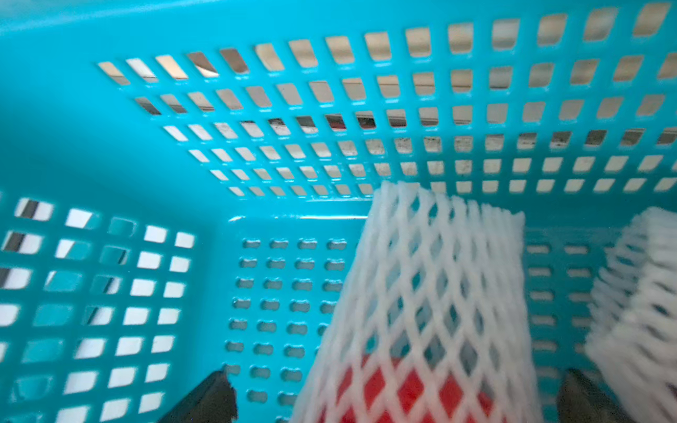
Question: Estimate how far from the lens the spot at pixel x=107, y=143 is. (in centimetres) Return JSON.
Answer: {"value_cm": 14}

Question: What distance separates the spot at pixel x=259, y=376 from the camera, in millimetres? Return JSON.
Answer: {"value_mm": 170}

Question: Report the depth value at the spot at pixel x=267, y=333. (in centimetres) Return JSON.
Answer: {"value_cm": 17}

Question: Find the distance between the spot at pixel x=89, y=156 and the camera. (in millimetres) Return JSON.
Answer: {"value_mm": 142}

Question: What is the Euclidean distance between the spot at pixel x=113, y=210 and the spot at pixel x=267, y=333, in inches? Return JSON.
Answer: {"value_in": 3}

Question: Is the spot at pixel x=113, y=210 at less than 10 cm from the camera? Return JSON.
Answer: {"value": false}

